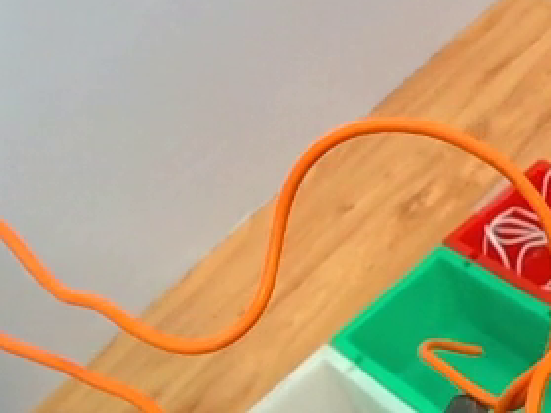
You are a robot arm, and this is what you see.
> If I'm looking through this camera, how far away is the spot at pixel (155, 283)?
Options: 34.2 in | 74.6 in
34.2 in
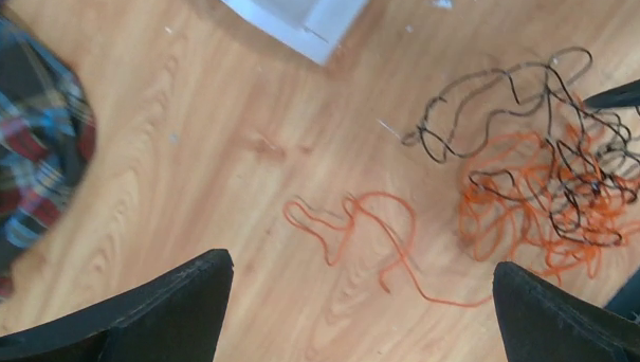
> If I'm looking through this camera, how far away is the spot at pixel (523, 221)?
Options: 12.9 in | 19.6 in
12.9 in
